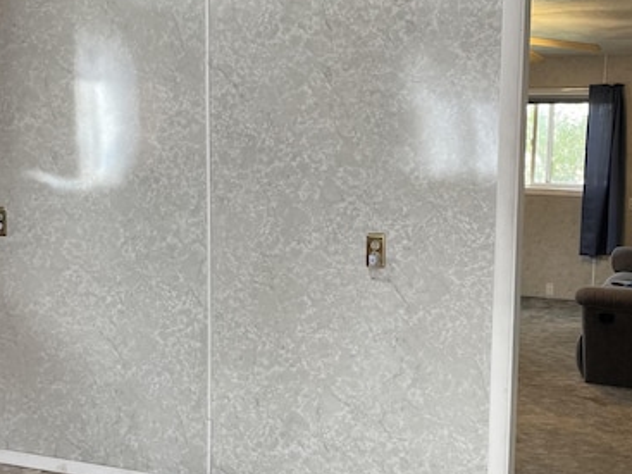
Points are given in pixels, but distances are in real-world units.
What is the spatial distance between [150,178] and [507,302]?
148 centimetres

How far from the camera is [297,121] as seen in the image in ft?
10.7

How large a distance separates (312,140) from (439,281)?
0.70 metres

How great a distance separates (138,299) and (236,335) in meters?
0.46

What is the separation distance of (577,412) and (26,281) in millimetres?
2949

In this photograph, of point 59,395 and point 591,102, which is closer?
point 59,395

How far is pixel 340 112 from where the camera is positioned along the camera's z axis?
3.19m

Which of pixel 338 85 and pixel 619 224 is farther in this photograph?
pixel 619 224

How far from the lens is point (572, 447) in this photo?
421cm

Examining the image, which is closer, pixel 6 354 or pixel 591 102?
pixel 6 354

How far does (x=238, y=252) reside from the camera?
11.1 ft

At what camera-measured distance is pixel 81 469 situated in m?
3.77

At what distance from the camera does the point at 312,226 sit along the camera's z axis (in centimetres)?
327

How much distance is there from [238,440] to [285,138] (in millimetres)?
1201

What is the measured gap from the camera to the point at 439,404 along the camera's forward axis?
3.14 m

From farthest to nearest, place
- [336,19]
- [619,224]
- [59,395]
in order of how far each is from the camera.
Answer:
[619,224], [59,395], [336,19]

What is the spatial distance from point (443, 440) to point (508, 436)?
23cm

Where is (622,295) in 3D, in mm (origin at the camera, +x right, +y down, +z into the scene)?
(1804, 345, 5118)

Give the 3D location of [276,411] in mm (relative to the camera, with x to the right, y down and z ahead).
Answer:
(-152, 673, 3393)

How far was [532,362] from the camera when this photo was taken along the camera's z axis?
5917 mm

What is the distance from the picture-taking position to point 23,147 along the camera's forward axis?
374 centimetres

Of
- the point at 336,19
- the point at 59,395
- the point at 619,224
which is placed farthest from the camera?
the point at 619,224

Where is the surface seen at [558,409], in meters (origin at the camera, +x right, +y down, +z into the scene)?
(1.35, 0.96, 4.83)
